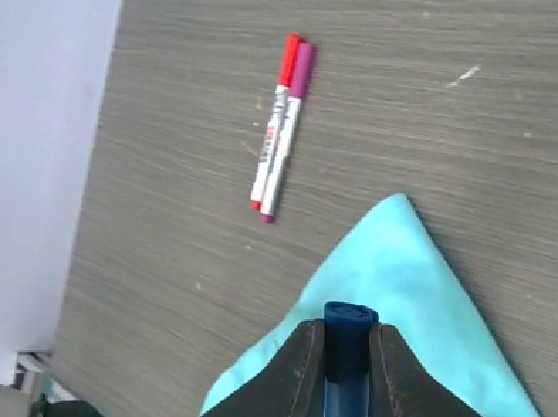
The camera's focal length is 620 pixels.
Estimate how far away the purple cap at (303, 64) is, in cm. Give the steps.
True size: about 4.2 cm
Opposite edges: (297, 98), (308, 42)
Size in the image = sqrt((308 - 297)^2 + (98 - 42)^2) = 57 px
Distance from the camera = focal length * true size / size in the image = 620 * 4.2 / 57 = 45.7 cm
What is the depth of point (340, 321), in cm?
14.2
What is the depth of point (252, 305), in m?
0.50
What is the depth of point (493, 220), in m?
0.38
